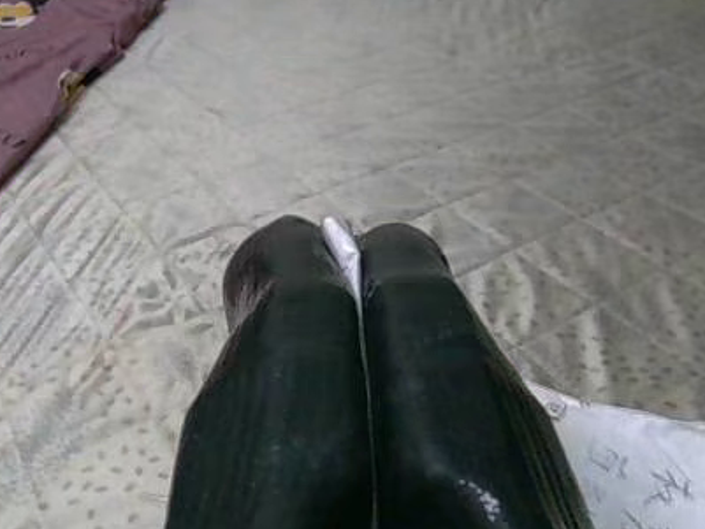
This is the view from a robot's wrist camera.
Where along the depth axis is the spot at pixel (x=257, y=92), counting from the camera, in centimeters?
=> Roughly 96.6 centimeters.
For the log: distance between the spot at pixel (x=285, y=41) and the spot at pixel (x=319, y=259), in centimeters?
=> Roughly 108.0 centimeters.
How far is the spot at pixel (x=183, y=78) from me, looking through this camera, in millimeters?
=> Roughly 1002 millimeters.
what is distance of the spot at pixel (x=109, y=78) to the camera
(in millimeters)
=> Roughly 1011 millimeters.
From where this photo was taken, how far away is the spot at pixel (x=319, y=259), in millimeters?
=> Roughly 85 millimeters.
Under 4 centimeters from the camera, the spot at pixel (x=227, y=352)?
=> Nope.
